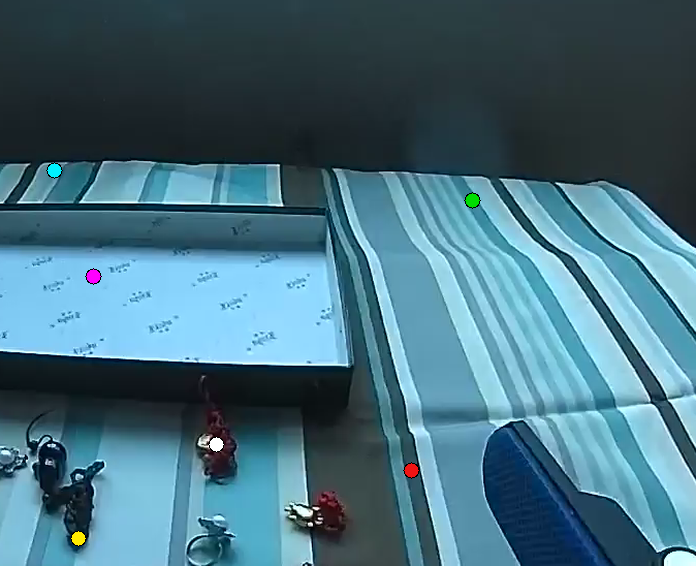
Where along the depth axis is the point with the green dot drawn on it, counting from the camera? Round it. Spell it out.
Seventy-two centimetres

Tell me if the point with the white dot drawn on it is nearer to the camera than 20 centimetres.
Nope

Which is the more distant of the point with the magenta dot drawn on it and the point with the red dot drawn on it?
The point with the magenta dot drawn on it

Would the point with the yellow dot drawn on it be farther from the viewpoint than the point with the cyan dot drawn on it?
Nope

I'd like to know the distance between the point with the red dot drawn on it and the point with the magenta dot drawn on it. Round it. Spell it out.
Thirty-one centimetres

